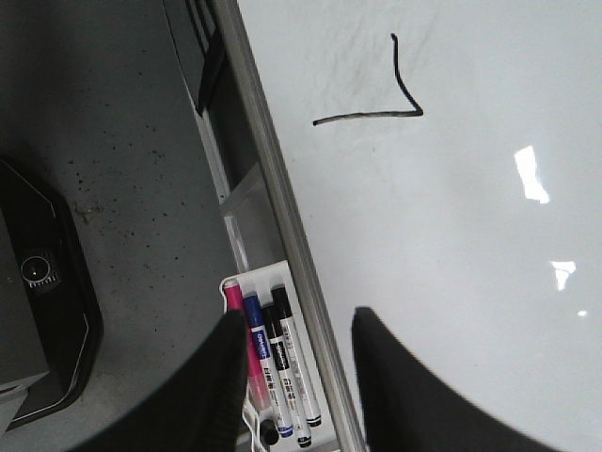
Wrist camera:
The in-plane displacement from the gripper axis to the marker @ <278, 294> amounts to 2.3 cm left and 17.4 cm down.
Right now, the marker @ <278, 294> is 36.7 cm from the gripper tips.
